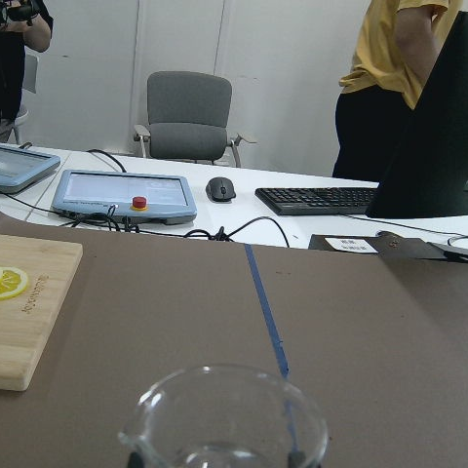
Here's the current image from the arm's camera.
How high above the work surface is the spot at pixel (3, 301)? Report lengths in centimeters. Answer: It's 1.6 centimeters up.
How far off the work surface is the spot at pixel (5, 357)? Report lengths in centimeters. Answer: It's 1.8 centimeters up.
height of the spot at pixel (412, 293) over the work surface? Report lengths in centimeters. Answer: Its height is 0.0 centimeters.
